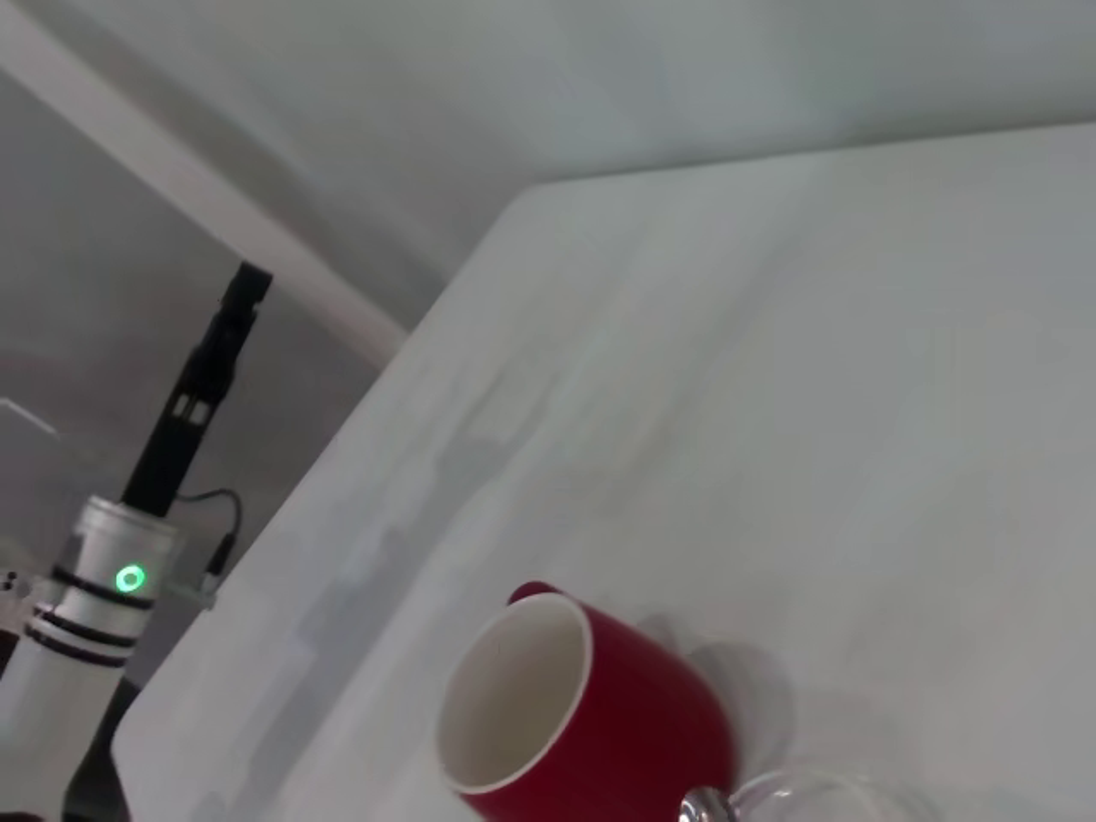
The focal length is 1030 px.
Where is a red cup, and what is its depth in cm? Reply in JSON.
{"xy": [584, 721], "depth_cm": 33.2}
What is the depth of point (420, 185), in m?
1.137
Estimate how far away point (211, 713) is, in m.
0.709
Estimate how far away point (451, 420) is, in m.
0.720
